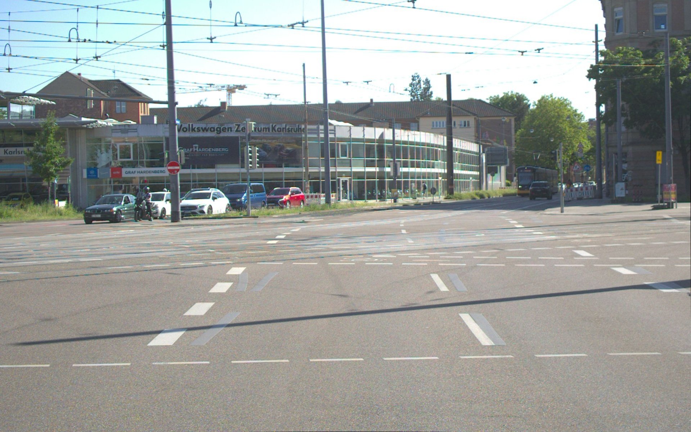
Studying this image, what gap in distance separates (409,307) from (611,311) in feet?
8.47

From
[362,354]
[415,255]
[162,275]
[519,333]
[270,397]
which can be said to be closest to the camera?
[270,397]

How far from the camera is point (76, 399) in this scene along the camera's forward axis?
9221 millimetres

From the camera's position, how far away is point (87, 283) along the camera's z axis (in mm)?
19480

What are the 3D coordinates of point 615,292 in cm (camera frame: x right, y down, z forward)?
(401, 118, 1816)

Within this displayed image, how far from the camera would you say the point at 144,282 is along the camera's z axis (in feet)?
63.6

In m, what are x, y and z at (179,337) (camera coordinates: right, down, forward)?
(-1.73, 1.32, 13.05)

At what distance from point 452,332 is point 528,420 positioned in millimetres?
5141

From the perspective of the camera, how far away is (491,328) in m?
13.8

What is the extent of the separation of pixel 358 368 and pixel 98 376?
88.1 inches

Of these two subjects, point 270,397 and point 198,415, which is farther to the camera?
point 270,397

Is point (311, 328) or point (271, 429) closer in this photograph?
point (271, 429)

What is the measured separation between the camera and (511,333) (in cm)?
1345

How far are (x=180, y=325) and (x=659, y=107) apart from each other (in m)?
70.0

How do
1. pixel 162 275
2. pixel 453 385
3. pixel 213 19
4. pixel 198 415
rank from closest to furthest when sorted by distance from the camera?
pixel 198 415, pixel 453 385, pixel 162 275, pixel 213 19

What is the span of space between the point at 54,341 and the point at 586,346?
214 inches

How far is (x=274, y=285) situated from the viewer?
747 inches

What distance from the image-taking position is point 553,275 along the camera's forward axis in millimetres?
20866

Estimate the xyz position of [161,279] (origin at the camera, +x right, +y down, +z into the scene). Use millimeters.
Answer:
(-2966, 1099, 20104)

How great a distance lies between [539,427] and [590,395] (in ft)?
5.26

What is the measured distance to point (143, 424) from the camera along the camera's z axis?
26.7 feet

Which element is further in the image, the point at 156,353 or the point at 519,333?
the point at 519,333

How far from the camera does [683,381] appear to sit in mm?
10120
